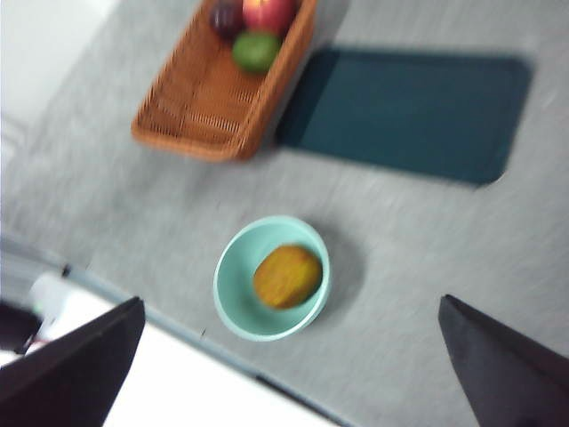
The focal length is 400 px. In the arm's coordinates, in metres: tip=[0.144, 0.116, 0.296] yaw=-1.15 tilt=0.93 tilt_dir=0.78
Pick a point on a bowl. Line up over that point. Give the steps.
Bowl: pixel (232, 288)
Where the gripper would land: (427, 383)
Error right in the picture ≈ -0.173 m
Error up in the picture ≈ 0.091 m
Picture right, in the arm's axes = (cos(yaw), sin(yaw)) = (cos(-1.15), sin(-1.15)) = (0.408, -0.913)
Picture up, in the arm's axes = (-sin(yaw), cos(yaw)) = (0.913, 0.408)
Move = error right × picture right + error up × picture up = -0.173 × (0.408, -0.913) + 0.091 × (0.913, 0.408) = (0.012, 0.195) m
Target = tip + move = (0.144, 0.116) + (0.012, 0.195) = (0.156, 0.311) m
Distance to move = √(0.012² + 0.195²) = 0.195 m
Lined up before the move (within 0.02 m)? 0.195 ≥ 0.02, so no
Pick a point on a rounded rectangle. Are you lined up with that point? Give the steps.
Rounded rectangle: pixel (413, 112)
Where the gripper would land: (427, 383)
Error right in the picture ≈ 0.029 m, ignoring height (the point only appears left of the landing spot because of the viewpoint)
Error up in the picture ≈ 0.277 m
Picture right, in the arm's axes = (cos(yaw), sin(yaw)) = (cos(-1.15), sin(-1.15)) = (0.408, -0.913)
Picture up, in the arm's axes = (-sin(yaw), cos(yaw)) = (0.913, 0.408)
Move = error right × picture right + error up × picture up = 0.029 × (0.408, -0.913) + 0.277 × (0.913, 0.408) = (0.265, 0.087) m
Target = tip + move = (0.144, 0.116) + (0.265, 0.087) = (0.409, 0.203) m
Distance to move = √(0.265² + 0.087²) = 0.279 m
Lined up (within 0.02 m)? 0.279 ≥ 0.02, so no
